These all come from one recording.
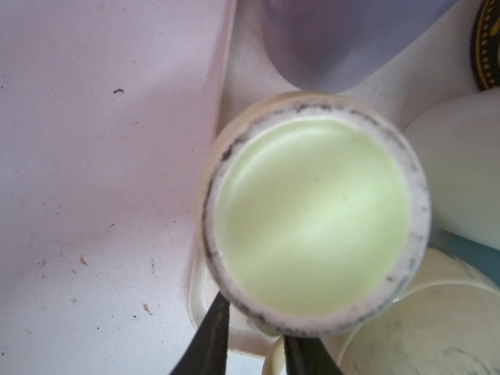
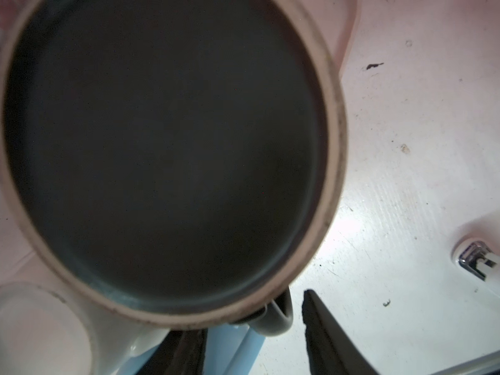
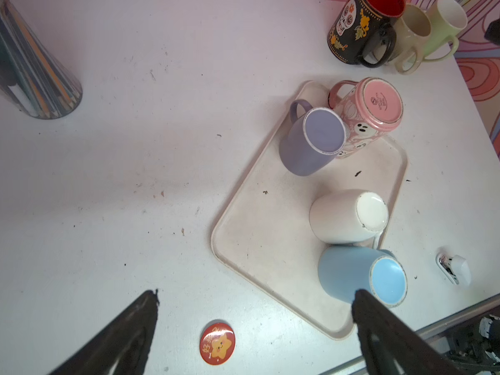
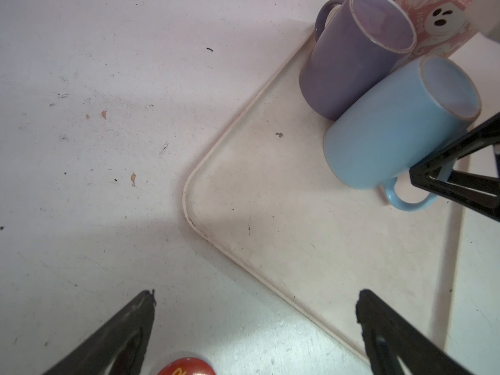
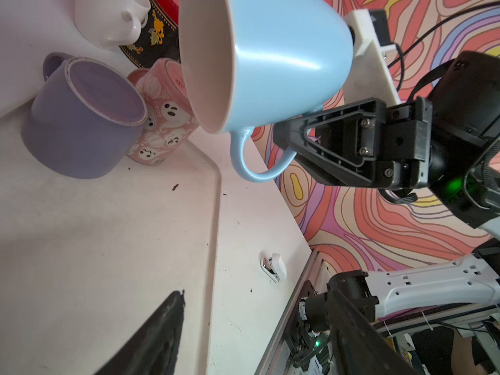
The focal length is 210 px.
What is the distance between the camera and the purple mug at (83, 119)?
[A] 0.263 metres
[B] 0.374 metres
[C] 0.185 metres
[C] 0.185 metres

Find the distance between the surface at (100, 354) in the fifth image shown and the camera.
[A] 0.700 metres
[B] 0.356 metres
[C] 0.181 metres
[C] 0.181 metres

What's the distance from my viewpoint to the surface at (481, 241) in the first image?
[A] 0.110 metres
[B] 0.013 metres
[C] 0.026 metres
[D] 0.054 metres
[A] 0.110 metres

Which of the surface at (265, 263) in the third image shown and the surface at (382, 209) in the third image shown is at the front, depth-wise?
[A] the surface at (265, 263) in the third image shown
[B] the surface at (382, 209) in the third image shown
[B] the surface at (382, 209) in the third image shown

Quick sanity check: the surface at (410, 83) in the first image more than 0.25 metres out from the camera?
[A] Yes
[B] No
[B] No

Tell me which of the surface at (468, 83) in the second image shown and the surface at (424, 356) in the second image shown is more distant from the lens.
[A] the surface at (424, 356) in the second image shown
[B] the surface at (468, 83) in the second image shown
[A] the surface at (424, 356) in the second image shown

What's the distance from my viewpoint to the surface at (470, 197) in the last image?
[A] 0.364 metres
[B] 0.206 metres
[B] 0.206 metres

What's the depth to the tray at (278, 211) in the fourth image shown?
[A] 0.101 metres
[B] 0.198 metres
[B] 0.198 metres

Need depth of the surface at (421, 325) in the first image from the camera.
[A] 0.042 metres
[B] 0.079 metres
[B] 0.079 metres

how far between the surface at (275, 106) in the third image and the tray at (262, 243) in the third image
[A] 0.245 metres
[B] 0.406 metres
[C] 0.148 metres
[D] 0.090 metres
[A] 0.245 metres

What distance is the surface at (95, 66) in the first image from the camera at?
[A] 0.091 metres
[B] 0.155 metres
[B] 0.155 metres

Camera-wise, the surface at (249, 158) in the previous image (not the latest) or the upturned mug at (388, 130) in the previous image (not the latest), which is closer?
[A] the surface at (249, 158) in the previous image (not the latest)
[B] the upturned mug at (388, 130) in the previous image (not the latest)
[B] the upturned mug at (388, 130) in the previous image (not the latest)

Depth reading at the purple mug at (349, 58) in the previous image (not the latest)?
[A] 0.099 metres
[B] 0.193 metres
[B] 0.193 metres

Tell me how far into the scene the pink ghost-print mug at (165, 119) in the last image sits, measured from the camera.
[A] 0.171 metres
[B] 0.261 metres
[B] 0.261 metres

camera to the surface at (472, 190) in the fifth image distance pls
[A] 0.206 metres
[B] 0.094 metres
[A] 0.206 metres

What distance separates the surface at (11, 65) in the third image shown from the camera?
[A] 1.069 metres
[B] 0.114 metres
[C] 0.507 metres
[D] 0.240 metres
[D] 0.240 metres

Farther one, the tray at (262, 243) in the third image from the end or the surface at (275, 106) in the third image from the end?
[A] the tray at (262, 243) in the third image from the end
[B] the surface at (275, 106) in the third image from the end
[B] the surface at (275, 106) in the third image from the end

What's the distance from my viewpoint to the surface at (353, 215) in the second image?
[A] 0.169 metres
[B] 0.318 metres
[A] 0.169 metres

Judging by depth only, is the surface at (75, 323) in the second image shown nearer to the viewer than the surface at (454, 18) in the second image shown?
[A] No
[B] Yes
[B] Yes

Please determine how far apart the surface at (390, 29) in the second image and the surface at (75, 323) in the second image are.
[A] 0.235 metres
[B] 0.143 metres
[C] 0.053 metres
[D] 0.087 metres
[A] 0.235 metres

